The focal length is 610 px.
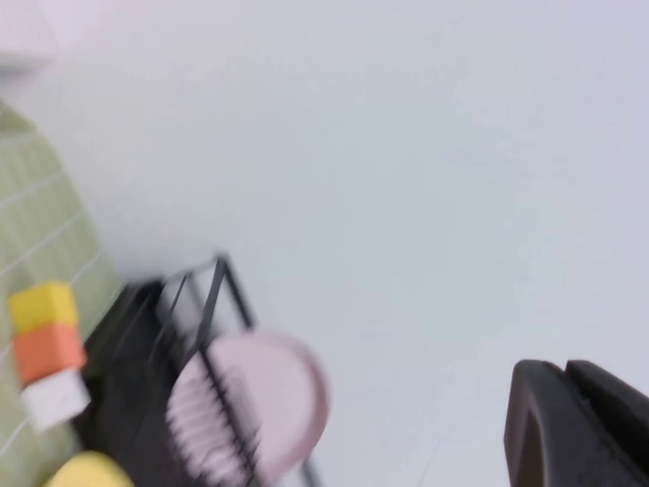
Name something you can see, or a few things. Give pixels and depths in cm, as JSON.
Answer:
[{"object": "rack", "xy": [133, 376], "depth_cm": 62.1}]

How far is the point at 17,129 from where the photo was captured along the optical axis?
65.0 centimetres

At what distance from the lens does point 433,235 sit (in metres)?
0.760

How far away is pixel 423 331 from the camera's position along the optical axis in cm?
78.7

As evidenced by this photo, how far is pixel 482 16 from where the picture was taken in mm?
698

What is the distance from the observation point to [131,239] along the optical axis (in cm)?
75.2

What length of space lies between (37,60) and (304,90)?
1.003 ft

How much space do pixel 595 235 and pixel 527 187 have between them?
0.102 m

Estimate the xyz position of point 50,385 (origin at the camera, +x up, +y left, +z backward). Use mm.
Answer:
(-95, 200, -458)

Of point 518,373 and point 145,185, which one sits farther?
point 145,185

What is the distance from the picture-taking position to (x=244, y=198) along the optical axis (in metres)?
0.756

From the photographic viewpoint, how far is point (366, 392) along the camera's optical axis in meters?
0.801

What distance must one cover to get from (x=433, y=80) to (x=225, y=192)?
11.04 inches

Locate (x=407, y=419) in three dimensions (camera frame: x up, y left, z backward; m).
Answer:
(-0.213, -0.113, -0.807)

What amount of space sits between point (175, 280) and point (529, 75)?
48.3 cm

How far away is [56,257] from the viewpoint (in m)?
0.619

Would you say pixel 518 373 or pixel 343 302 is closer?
pixel 518 373
